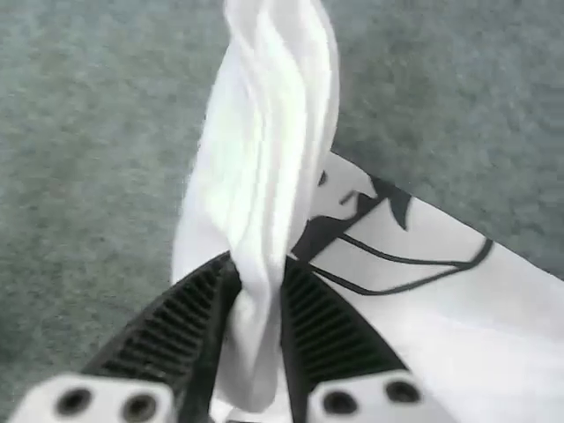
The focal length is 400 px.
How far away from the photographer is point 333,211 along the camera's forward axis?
20.3cm

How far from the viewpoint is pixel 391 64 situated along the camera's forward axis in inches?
8.09

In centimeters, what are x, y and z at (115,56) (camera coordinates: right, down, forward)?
(-9.1, -8.5, 22.8)

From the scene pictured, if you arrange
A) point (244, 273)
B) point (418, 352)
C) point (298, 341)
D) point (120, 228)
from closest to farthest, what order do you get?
point (298, 341)
point (244, 273)
point (418, 352)
point (120, 228)

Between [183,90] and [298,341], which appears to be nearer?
[298,341]

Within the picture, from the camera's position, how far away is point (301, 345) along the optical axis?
0.093 m

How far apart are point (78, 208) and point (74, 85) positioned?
0.231 feet

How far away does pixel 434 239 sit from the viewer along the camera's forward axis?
0.643ft

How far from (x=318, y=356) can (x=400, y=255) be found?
120 millimetres

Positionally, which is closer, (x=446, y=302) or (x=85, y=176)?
(x=446, y=302)

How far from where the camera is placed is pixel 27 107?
0.765ft

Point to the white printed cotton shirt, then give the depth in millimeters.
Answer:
(423, 308), 195 millimeters

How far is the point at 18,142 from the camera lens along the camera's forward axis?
23.2cm

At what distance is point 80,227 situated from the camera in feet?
0.729

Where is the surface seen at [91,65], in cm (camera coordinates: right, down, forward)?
(-10.6, -8.1, 22.9)

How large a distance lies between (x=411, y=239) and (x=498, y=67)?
0.312ft

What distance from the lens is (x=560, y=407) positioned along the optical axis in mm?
183

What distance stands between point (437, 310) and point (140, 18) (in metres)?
0.223
